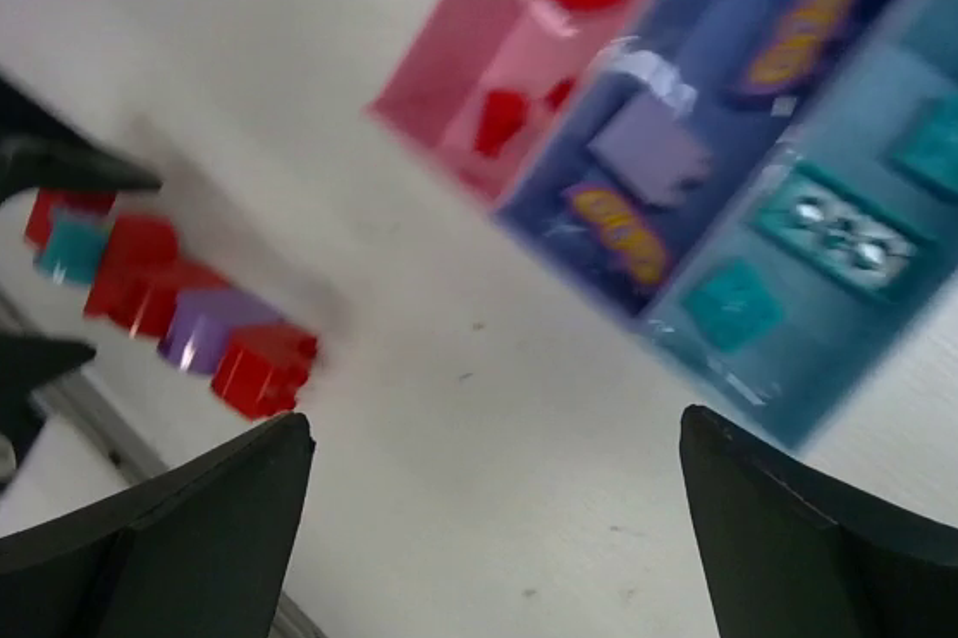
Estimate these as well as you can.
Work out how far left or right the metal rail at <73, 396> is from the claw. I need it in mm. left: 291
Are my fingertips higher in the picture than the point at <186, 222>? no
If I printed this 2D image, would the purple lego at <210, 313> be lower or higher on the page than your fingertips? higher
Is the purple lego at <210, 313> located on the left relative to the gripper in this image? yes
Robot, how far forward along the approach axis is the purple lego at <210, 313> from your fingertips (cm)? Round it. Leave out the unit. 15
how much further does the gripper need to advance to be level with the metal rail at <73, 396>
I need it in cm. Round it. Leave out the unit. 18
